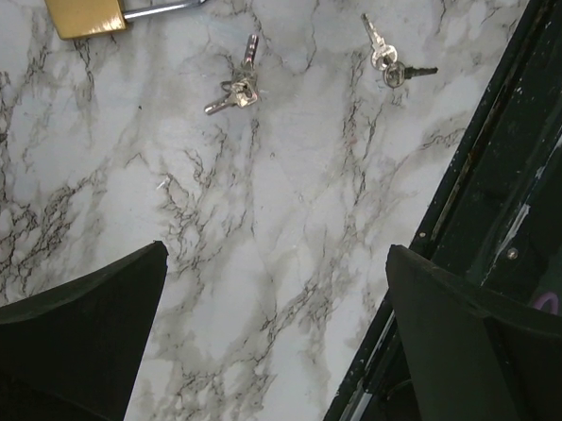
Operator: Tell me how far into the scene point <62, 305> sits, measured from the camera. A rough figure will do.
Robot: In camera coordinates, point <62, 305> has a depth of 9 centimetres.
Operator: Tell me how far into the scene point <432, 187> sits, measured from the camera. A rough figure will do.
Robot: In camera coordinates, point <432, 187> has a depth of 33 centimetres.
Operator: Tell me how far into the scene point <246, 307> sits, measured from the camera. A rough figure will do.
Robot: In camera coordinates, point <246, 307> has a depth of 35 centimetres.
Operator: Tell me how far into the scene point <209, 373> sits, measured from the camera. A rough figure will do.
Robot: In camera coordinates, point <209, 373> has a depth of 37 centimetres.
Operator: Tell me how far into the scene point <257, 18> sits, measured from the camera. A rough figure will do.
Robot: In camera coordinates, point <257, 18> has a depth of 27 centimetres.
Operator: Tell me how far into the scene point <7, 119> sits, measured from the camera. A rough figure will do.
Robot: In camera coordinates, point <7, 119> has a depth of 28 centimetres.
